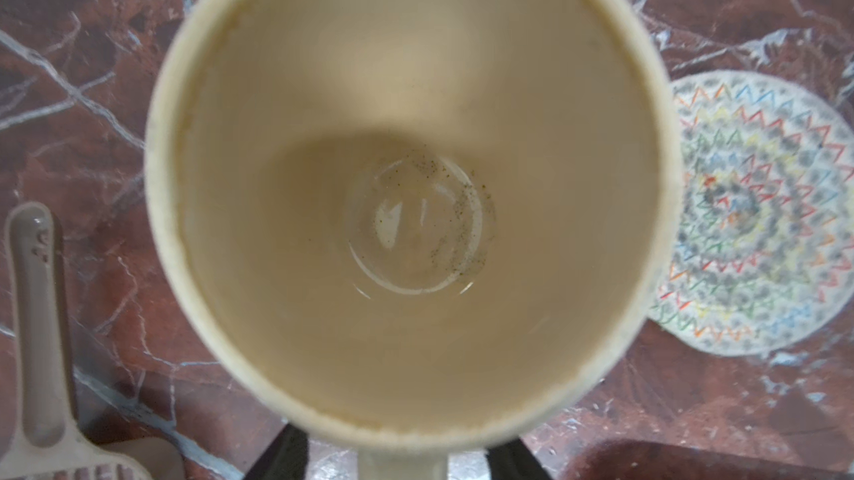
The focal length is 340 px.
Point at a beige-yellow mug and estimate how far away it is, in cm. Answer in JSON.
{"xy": [480, 233], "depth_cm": 12.9}
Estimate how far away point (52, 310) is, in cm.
13.9
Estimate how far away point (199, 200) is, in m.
0.062
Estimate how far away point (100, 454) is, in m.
0.133
